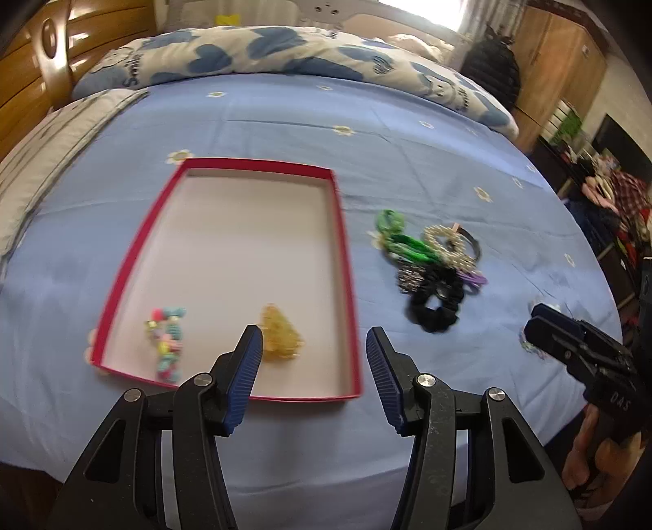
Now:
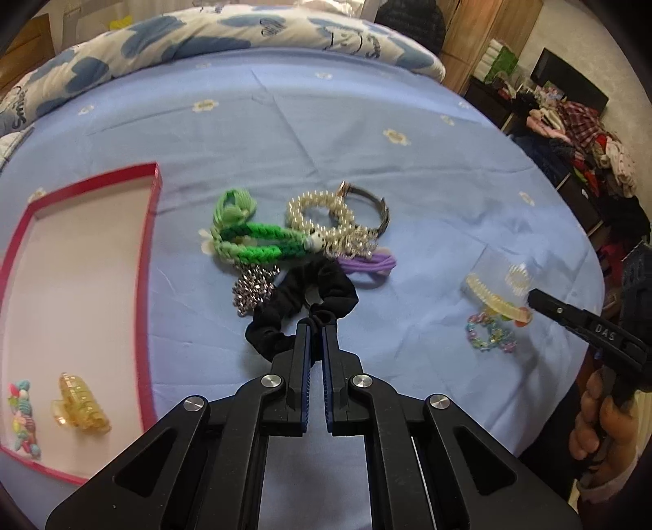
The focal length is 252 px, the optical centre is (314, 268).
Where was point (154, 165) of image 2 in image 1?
[329, 172]
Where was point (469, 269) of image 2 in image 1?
[524, 299]
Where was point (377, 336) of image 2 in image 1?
[473, 323]
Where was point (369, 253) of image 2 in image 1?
[472, 272]
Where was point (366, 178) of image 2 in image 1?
[465, 223]
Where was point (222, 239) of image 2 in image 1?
[393, 241]
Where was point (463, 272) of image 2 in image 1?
[521, 300]
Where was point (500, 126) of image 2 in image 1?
[557, 190]
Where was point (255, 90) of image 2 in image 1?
[380, 128]
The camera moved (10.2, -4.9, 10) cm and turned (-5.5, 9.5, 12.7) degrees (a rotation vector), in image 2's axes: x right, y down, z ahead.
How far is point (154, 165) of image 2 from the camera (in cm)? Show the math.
In image 1: (329, 172)
Lens distortion: too large to triangulate
Depth by eye ≈ 20.9 cm
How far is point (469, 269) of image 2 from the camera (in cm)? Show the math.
In image 1: (524, 299)
Lens distortion: too large to triangulate
Depth by eye ≈ 23.3 cm
